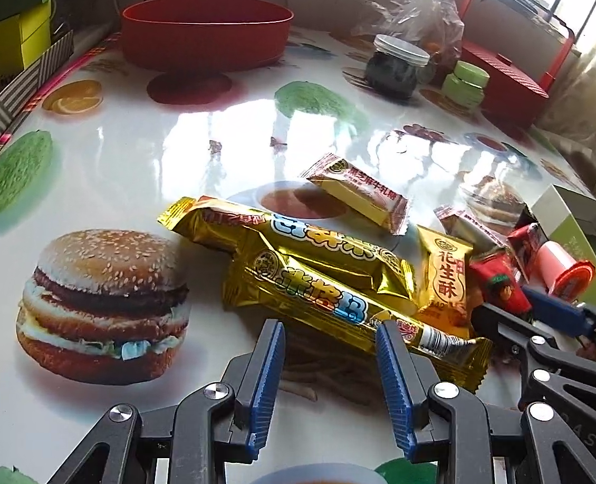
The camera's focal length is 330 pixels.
Question: What's the camera depth reading for the spot at pixel (374, 253) (m)? Reply in plain English.
Answer: Roughly 0.152 meters.

Question: What's the camera depth reading for the spot at pixel (173, 0) (m)? Reply in plain English.
Answer: Roughly 0.344 meters.

Question: What's the camera depth reading for the spot at pixel (527, 157) (m)? Reply in plain English.
Answer: Roughly 0.349 meters.

Question: What's the camera depth reading for the spot at pixel (520, 438) (m)? Reply in plain English.
Answer: Roughly 0.055 meters.

Question: What's the camera depth reading for the spot at pixel (181, 319) (m)? Reply in plain English.
Answer: Roughly 0.139 meters.

Question: What's the camera depth reading for the spot at pixel (115, 229) (m)? Reply in plain English.
Answer: Roughly 0.159 meters.

Question: What's the distance from my viewpoint to the spot at pixel (79, 266) (m)? Reply in plain English.
Answer: Roughly 0.140 meters.

